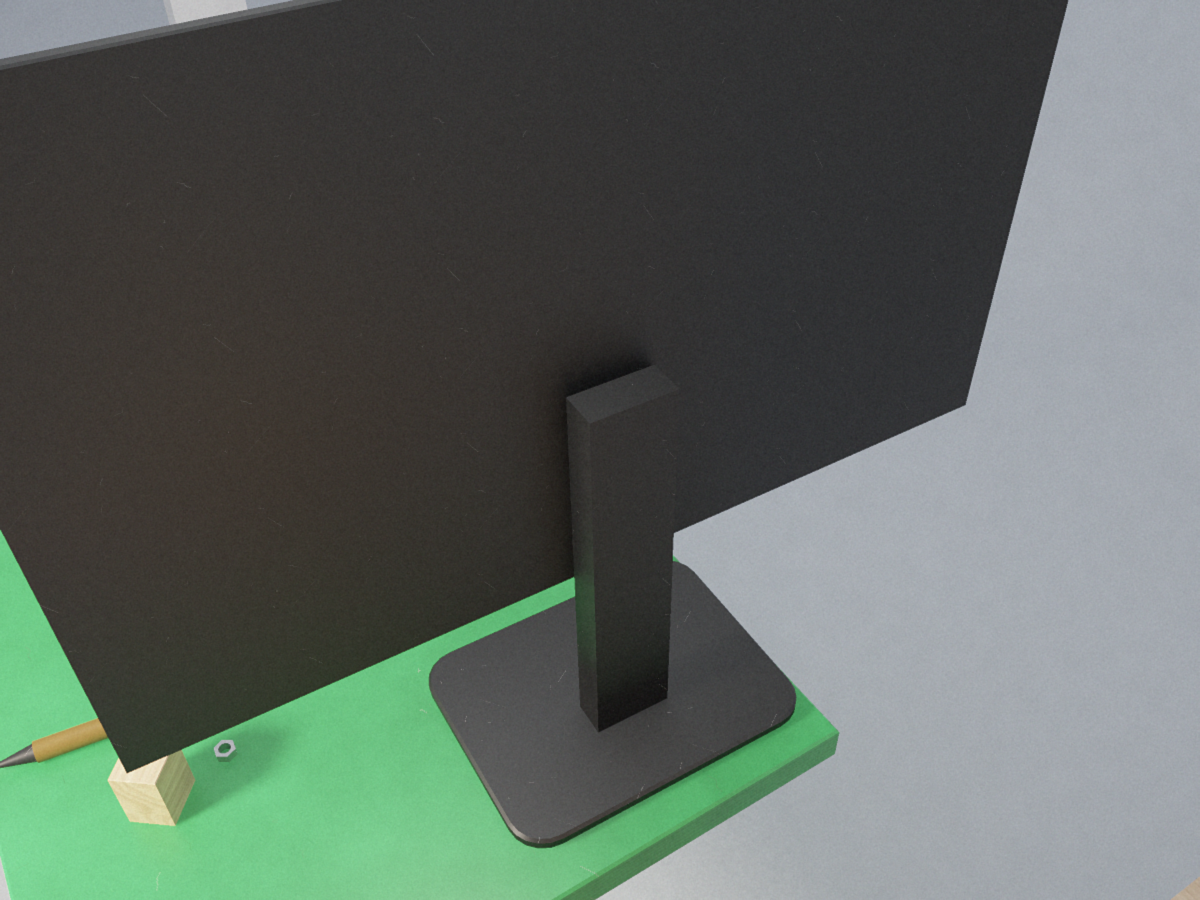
Query: From this vantage point, how far off is the surface at 330,278? Measure in centimeters. Roughly is fine.
Result: 48
Query: What depth does the camera see the nut at 224,746 at? Measure in centimeters. Roughly is fine.
Result: 76
Query: Can you tell if the monitor at 479,345 is more than 120 centimeters away from the camera? Return a boolean.
Result: False
Query: depth from camera for the block at 154,789
Measure in centimeters. Roughly is fine.
Result: 69
Query: what's the real distance the surface at 891,427 to the surface at 696,789
Measure in centimeters. Roughly is fine.
Result: 28
Query: Depth to the surface at 631,429, please. Measure in centimeters. Roughly is fine.
Result: 60
Query: camera distance: the surface at 170,765 less than the surface at 710,834? Return a boolean.
Result: True
